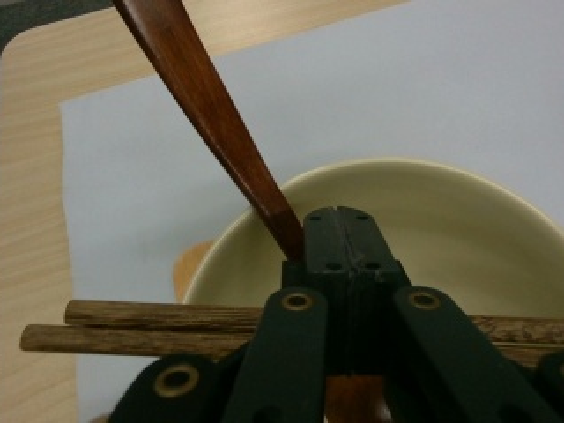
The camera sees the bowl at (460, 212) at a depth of 122 millimeters.
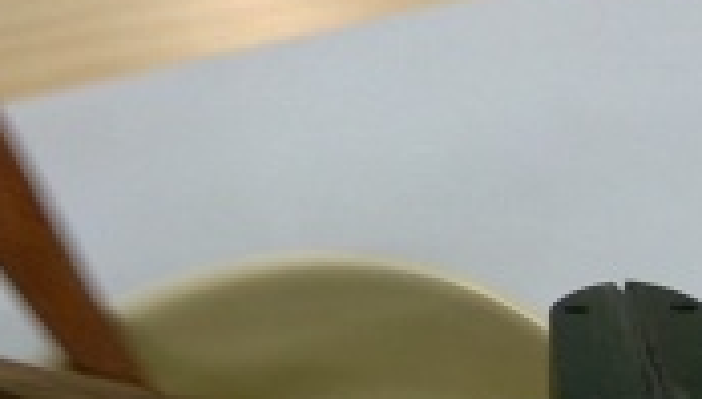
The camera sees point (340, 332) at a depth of 163 millimeters.
